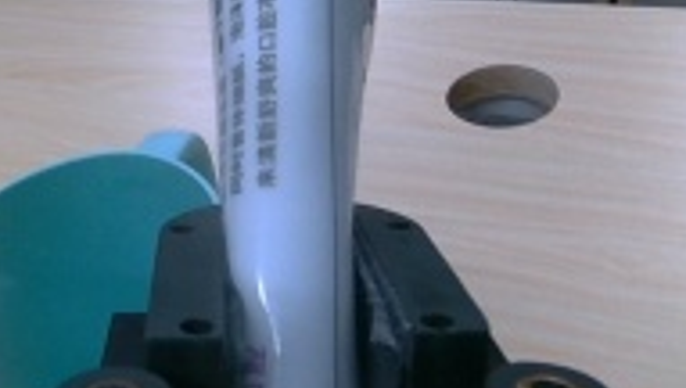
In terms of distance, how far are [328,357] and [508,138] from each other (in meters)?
0.29

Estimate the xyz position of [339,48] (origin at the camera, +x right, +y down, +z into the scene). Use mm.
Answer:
(-1, -16, 86)

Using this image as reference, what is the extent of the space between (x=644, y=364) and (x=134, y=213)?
0.17 meters

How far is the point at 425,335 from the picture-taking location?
0.08 metres

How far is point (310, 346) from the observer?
0.08m

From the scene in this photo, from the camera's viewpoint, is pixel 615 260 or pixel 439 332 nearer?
pixel 439 332

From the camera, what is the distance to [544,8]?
0.43 meters

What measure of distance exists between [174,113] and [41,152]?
75 millimetres

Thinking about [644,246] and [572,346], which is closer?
[572,346]

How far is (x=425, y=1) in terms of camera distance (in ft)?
1.50

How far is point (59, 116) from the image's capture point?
16.68 inches

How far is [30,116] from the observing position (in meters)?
0.43

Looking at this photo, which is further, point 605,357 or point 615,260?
point 615,260

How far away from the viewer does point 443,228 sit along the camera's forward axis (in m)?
0.33

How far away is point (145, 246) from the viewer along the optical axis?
238 millimetres

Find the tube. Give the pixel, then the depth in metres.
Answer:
(289, 156), 0.085 metres

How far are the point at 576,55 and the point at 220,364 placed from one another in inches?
14.06

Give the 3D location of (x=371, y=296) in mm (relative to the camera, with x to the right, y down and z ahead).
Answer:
(3, 11, 86)

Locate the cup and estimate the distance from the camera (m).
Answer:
(30,296), 0.228 m
